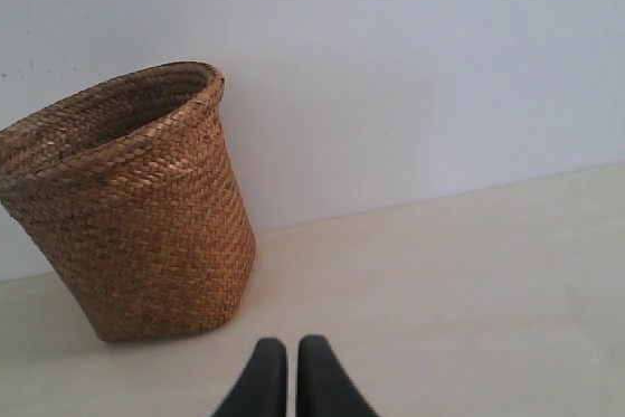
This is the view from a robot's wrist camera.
To reach the basket at (117,179), the hand has to go left.
In the gripper's forward direction, the gap from the tips to the basket at (117,179) measures 36.0 centimetres.
